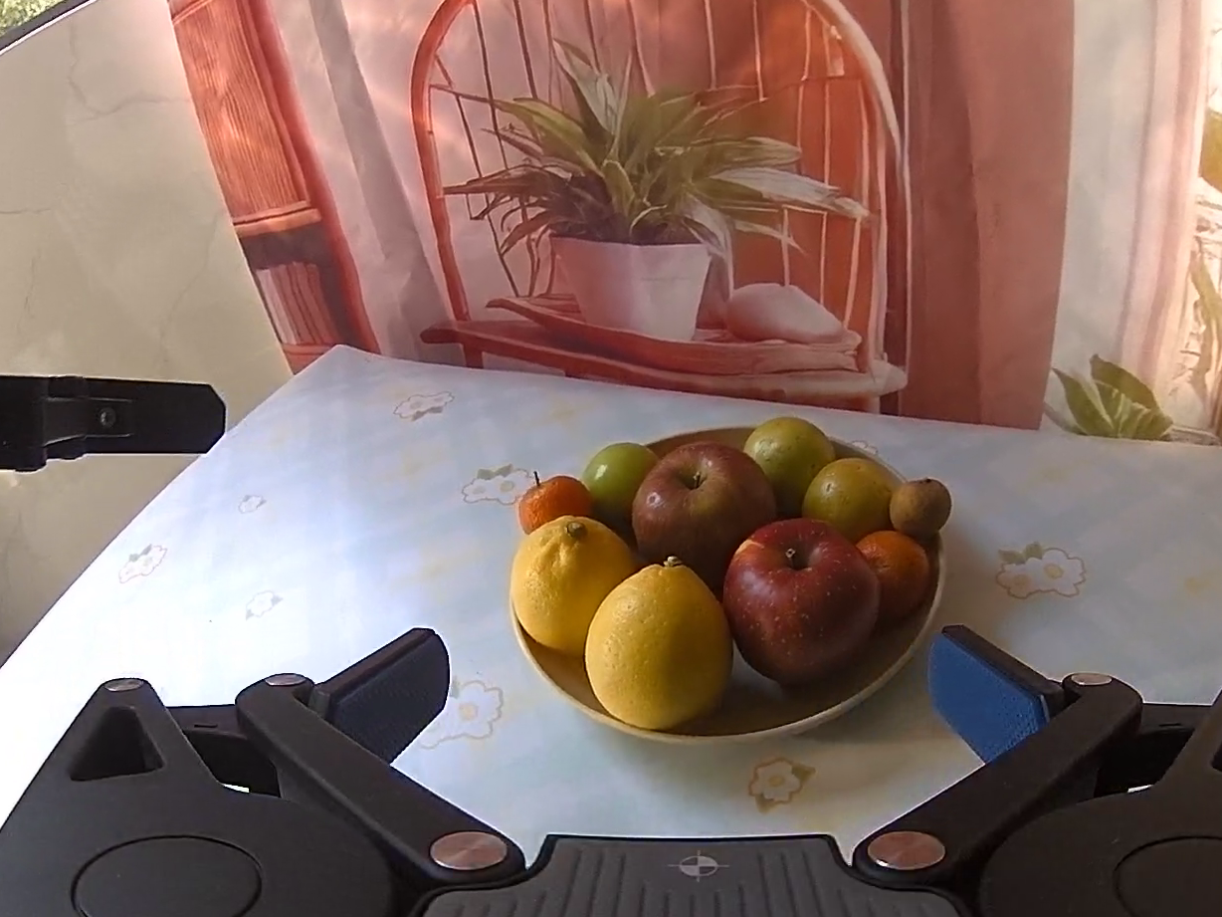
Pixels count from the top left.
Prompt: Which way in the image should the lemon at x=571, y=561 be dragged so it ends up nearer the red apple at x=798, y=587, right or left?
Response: right

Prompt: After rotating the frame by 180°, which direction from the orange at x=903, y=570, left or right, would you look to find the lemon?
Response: right

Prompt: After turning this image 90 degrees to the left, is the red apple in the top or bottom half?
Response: top

